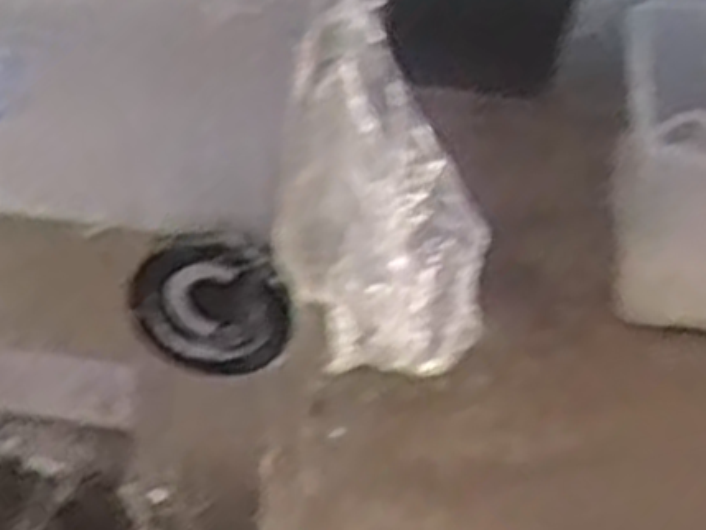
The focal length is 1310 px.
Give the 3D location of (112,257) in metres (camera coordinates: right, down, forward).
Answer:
(-0.147, -0.005, 0.799)

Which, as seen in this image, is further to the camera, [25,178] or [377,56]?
[377,56]

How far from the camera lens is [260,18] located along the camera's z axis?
764 mm

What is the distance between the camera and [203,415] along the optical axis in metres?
0.898

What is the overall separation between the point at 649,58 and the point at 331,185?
1179 millimetres

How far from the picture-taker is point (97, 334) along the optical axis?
2.788ft

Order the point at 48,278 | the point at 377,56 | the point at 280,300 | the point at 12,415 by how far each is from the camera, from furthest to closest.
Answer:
the point at 377,56
the point at 12,415
the point at 48,278
the point at 280,300

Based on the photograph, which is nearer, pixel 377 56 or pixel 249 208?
pixel 249 208

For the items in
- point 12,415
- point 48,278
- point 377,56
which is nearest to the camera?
point 48,278

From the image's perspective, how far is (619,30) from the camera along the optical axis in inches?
92.82

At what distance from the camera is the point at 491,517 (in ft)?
6.321

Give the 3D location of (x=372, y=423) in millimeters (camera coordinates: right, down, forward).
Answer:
(35, 279, 2289)

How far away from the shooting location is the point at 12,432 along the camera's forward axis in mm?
1012

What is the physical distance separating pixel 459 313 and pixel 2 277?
1.747 feet

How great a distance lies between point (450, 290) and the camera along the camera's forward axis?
1.219 meters

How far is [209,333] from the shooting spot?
2.536ft

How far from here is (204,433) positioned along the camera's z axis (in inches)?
35.68

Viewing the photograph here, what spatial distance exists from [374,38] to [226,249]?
0.448 metres

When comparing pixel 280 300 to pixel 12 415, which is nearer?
pixel 280 300

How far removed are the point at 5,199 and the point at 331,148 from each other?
0.486 m

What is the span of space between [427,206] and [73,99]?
48.6 cm

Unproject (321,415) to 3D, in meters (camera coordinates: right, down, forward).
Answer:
(-0.053, 0.254, 2.202)

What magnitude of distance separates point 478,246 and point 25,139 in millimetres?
554
